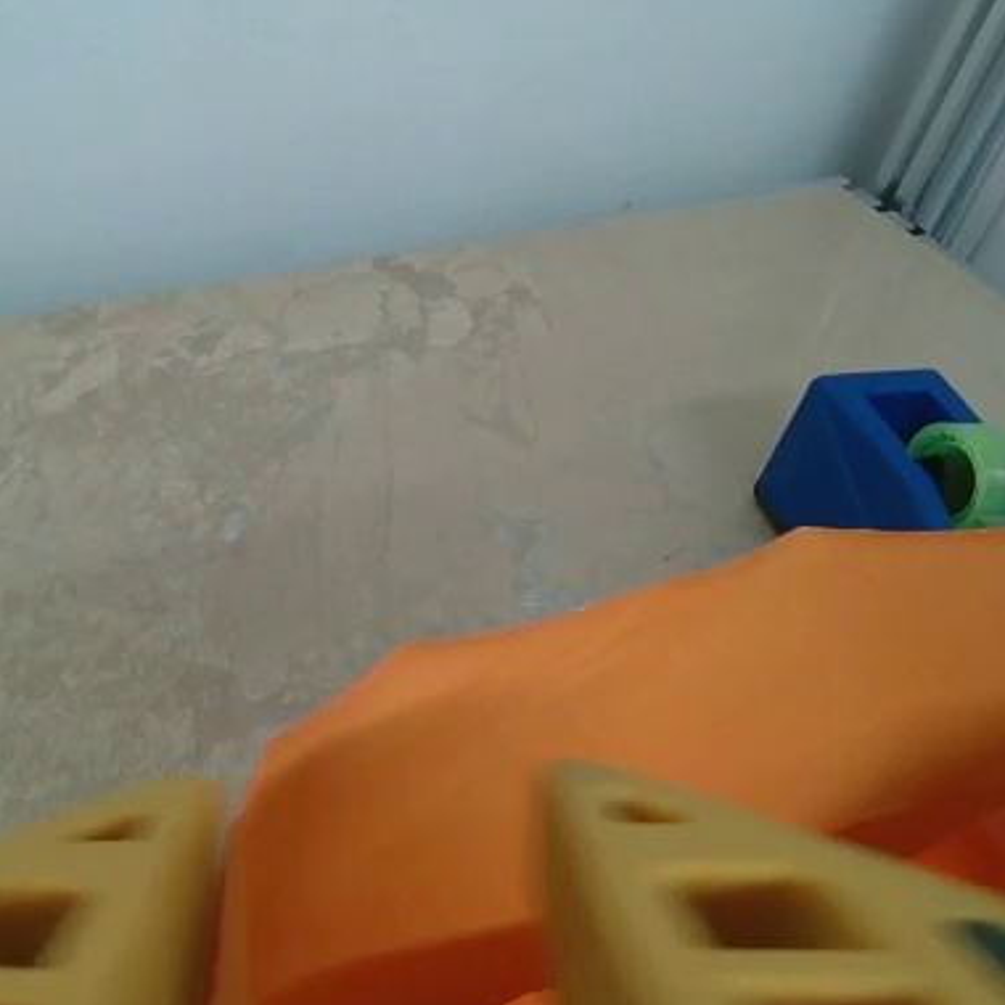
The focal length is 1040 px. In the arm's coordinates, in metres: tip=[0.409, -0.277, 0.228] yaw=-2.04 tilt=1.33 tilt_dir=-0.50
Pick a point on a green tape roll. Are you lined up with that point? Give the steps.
Green tape roll: pixel (961, 469)
Spot straight below the gripper: below the picture
Gap right in the picture ≈ 0.226 m
Gap up in the picture ≈ 0.224 m
Picture right, in the arm's axes = (cos(yaw), sin(yaw)) = (cos(-2.04), sin(-2.04)) = (-0.452, -0.892)
Picture up, in the arm's axes = (-sin(yaw), cos(yaw)) = (0.892, -0.452)
Move = gap right × picture right + gap up × picture up = 0.226 × (-0.452, -0.892) + 0.224 × (0.892, -0.452) = (0.098, -0.303) m
Target = tip + move = (0.409, -0.277) + (0.098, -0.303) = (0.507, -0.580) m
Distance to move = √(0.098² + (-0.303)²) = 0.318 m
Lined up (within 0.02 m)? 0.318 ≥ 0.02, so no
